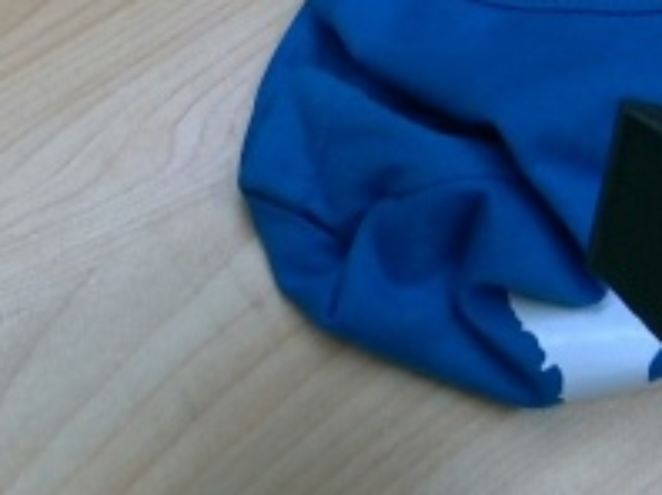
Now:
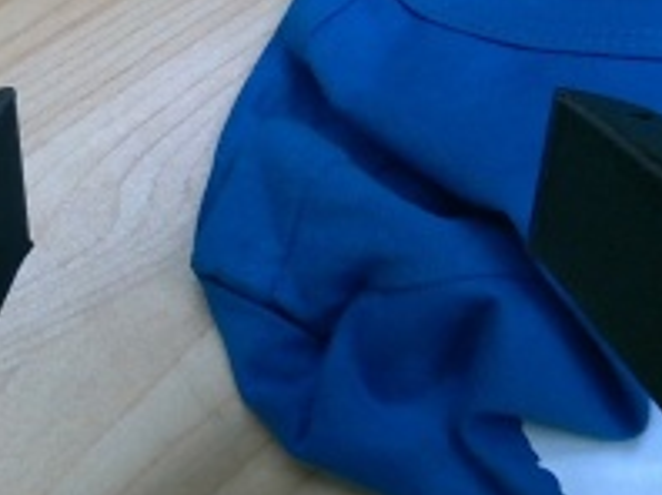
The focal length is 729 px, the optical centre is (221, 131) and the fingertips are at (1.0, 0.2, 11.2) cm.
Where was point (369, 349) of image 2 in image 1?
[385, 244]
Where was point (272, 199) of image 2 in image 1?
[305, 128]
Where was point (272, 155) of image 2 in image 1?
[305, 95]
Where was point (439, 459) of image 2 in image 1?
[442, 328]
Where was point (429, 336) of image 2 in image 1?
[434, 230]
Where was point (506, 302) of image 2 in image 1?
[493, 195]
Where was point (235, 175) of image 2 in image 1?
[274, 113]
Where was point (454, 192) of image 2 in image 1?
[454, 116]
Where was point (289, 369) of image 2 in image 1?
[319, 265]
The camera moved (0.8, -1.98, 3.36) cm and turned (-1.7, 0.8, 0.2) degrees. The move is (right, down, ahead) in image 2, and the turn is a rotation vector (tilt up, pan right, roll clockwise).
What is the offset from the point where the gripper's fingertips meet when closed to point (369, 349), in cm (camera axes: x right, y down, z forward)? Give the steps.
In image 1: (385, 244)
Lens distortion: small
Without the rotation = (385, 244) rotated by (1.7, -0.8, -0.2) degrees = (374, 221)
Shift in y = 221 − 349 = -128 px
Pixels from centre = 221 − 131 = 90 px
Depth = (focal length × move down − pixels from centre × move ahead) ÷ shift = (729 × (-1.98) − 90 × 3.36) ÷ (-128) = (-1443.42 − 302.4) ÷ (-128) = -1745.82 ÷ (-128) = 13.6 cm
Right of the camera = (x − centre x) × depth ÷ focal length = (369 − 221) × 13.6 ÷ 729 = 2.8 cm
Down from the camera = (y − centre y) × depth ÷ focal length = (349 − 131) × 13.6 ÷ 729 = 4.1 cm
From the fingertips = (right, down, depth) − fingertips = (2.8, 4.1, 13.6) − (1.0, 0.2, 11.2) = (1.8, 3.9, 2.4) cm
Between the fingers? no
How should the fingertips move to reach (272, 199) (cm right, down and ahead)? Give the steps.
In image 1: (305, 128)
Lens distortion: small
Without the rotation = (305, 128) rotated by (1.7, -0.8, -0.2) degrees = (295, 106)
Shift in y = 106 − 199 = -93 px
Pixels from centre = 106 − 131 = -25 px
Depth = (focal length × move down − pixels from centre × move ahead) ÷ shift = (729 × (-1.98) − (-25) × 3.36) ÷ (-93) = (-1443.42 − (-84)) ÷ (-93) = -1359.42 ÷ (-93) = 14.6 cm
Right of the camera = (x − centre x) × depth ÷ focal length = (272 − 221) × 14.6 ÷ 729 = 1.0 cm
Down from the camera = (y − centre y) × depth ÷ focal length = (199 − 131) × 14.6 ÷ 729 = 1.4 cm
From the fingertips = (right, down, depth) − fingertips = (1.0, 1.4, 14.6) − (1.0, 0.2, 11.2) = (0.0, 1.2, 3.4) cm
Between the fingers? no
